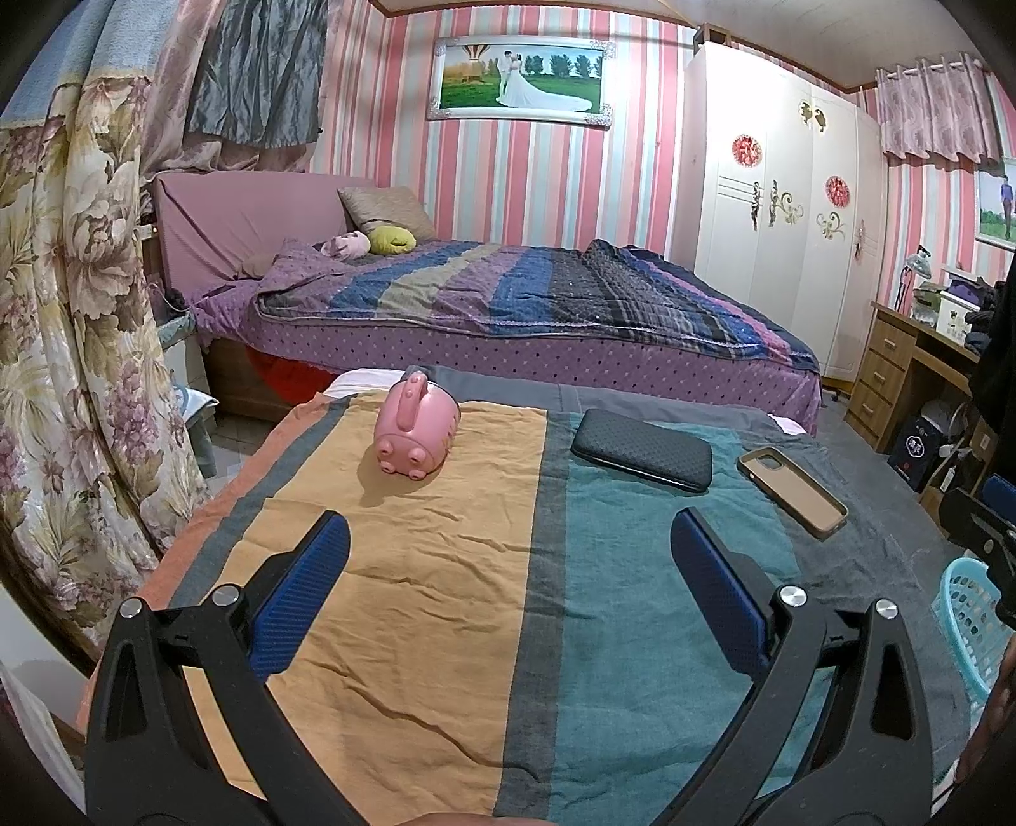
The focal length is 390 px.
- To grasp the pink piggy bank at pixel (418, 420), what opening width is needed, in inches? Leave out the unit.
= 2.8
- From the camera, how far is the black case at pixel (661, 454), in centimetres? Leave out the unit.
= 38.5
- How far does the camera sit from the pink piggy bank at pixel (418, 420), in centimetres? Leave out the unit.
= 33.6
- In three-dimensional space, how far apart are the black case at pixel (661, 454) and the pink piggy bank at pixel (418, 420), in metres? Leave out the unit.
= 0.245
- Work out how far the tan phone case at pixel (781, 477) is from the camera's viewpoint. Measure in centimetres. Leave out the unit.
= 37.1
